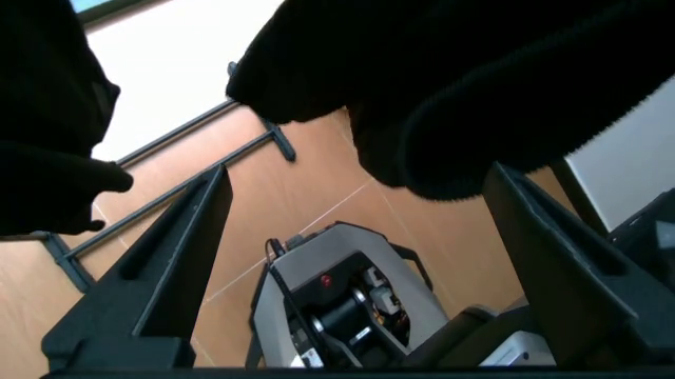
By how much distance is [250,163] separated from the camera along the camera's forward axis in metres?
1.198

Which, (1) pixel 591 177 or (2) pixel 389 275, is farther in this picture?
(1) pixel 591 177

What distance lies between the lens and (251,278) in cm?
117.7

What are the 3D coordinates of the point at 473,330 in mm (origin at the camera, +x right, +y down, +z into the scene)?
(187, 185, 457)

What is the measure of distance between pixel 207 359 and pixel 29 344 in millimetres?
497

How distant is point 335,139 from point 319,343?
2.344ft

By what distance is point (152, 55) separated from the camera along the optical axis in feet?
3.686

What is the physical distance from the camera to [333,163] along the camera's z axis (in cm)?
129.5

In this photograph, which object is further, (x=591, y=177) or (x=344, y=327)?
(x=591, y=177)

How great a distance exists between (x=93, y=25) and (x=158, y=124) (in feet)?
1.201

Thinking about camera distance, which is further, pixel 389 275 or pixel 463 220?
pixel 463 220

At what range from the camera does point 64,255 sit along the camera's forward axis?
3.392 feet

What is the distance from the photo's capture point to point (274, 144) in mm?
1226

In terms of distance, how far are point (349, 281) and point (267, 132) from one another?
0.583 meters

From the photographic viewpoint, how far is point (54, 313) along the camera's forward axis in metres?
1.027

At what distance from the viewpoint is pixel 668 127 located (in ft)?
4.240

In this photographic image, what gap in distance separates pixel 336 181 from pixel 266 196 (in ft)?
0.880

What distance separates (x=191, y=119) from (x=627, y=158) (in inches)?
68.68

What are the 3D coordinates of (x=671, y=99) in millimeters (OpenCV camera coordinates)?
(1248, -342, 1254)

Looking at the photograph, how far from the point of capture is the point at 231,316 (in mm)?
1151

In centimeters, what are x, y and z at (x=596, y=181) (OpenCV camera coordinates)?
(121.6, -4.8, 156.8)
